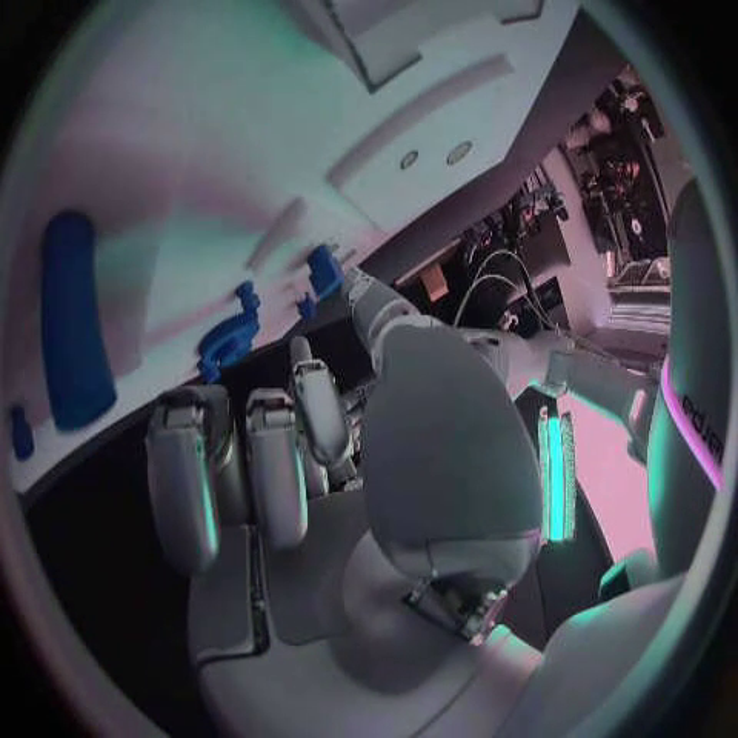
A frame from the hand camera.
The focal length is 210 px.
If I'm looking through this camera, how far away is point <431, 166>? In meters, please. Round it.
0.12 m from the camera.
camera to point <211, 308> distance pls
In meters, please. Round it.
About 0.12 m from the camera.
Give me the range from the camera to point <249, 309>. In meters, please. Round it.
Looks like 0.13 m.
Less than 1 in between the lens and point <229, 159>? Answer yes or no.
No.
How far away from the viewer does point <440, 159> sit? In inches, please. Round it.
Looks like 4 in.
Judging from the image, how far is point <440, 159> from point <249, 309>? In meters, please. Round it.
Roughly 0.16 m in a straight line.
